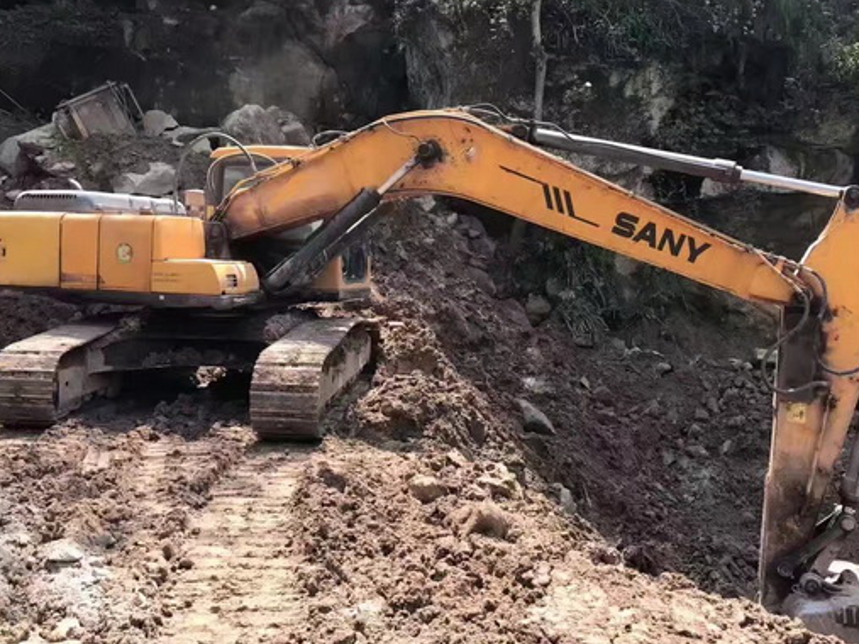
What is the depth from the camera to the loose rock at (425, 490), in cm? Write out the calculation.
Opposite edges: (408, 489), (448, 489)
Actual size parallel to the image plane ≈ 21.4 cm
Size in pixels = 448 - 408 = 40 px
Focal length ≈ 950 px
Depth = focal length × actual size / size in pixels = 950 × 21.4 / 40 = 508.2 cm
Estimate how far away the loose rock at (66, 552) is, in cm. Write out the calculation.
Opposite edges: (44, 552), (84, 552)
Actual size parallel to the image plane ≈ 17.9 cm
Size in pixels = 84 - 44 = 40 px
Depth = focal length × actual size / size in pixels = 950 × 17.9 / 40 = 425.1 cm
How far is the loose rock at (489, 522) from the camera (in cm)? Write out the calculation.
Opposite edges: (461, 522), (511, 522)
Actual size parallel to the image plane ≈ 24.1 cm
Size in pixels = 511 - 461 = 50 px
Depth = focal length × actual size / size in pixels = 950 × 24.1 / 50 = 457.9 cm
